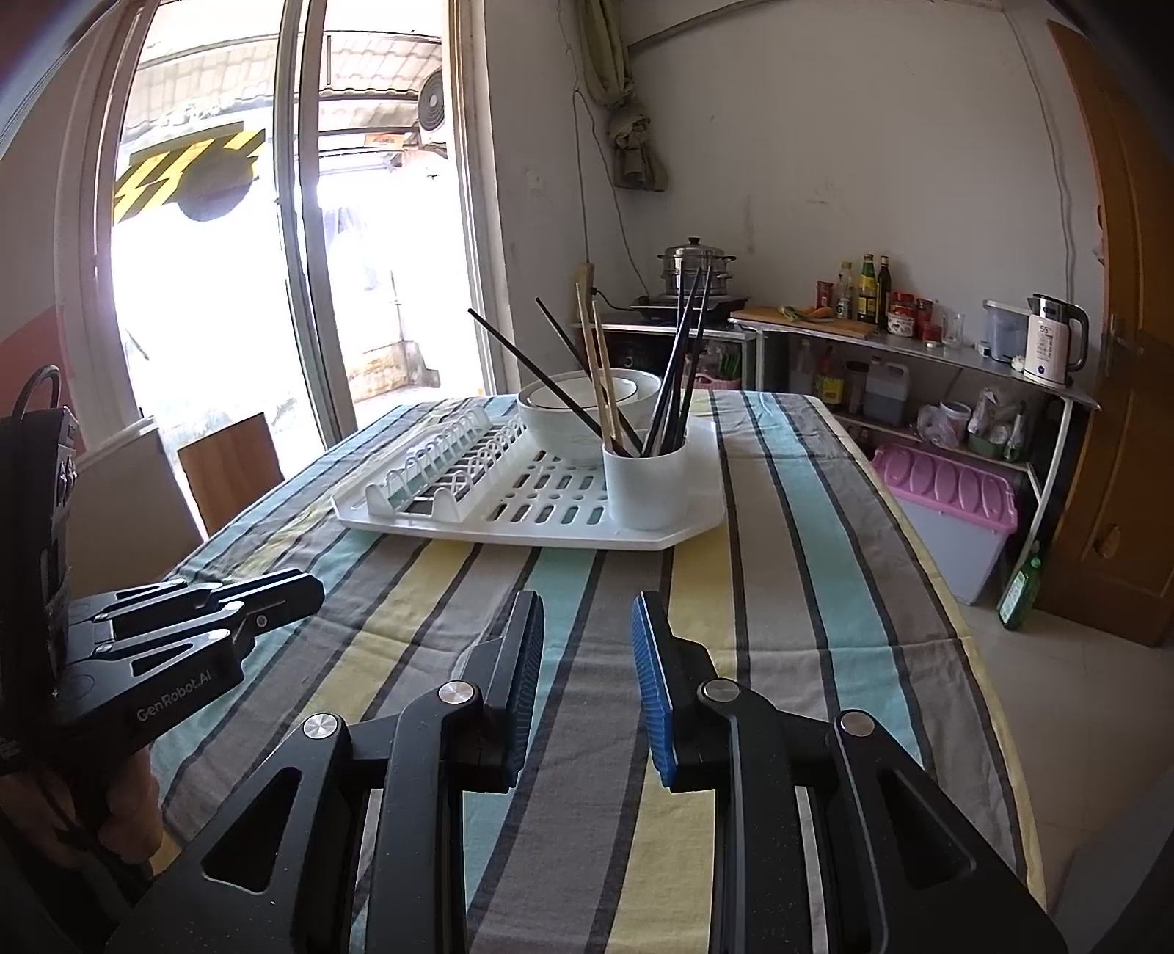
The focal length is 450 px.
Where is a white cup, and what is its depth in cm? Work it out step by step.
Location: (646, 488)
Edges: (606, 491), (687, 484)
Apparent span = √((687 - 606)² + (491 - 484)²) = 81 px
True span ≈ 6.4 cm
Depth = focal length × true span / apparent span = 450 × 6.4 / 81 = 35.6 cm
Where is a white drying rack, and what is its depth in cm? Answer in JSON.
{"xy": [515, 501], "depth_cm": 42.3}
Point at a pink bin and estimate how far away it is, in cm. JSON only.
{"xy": [960, 508], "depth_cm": 95.3}
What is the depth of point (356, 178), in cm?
233.1
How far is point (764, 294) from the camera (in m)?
1.572
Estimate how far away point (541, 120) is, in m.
1.252
